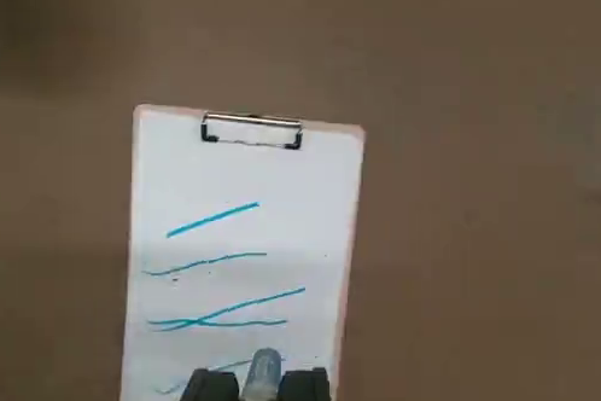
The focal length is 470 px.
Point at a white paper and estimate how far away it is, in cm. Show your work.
Position in the image: (268, 263)
Edge pixels: (131, 259), (348, 269)
Size in the image = √((348 - 131)² + (269 - 259)²) = 217 px
Real size ≈ 21.7 cm
Distance = focal length · real size / size in the image = 470 · 21.7 / 217 = 47.0 cm
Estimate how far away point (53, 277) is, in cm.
44.6
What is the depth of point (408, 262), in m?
0.494
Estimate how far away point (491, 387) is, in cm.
53.5
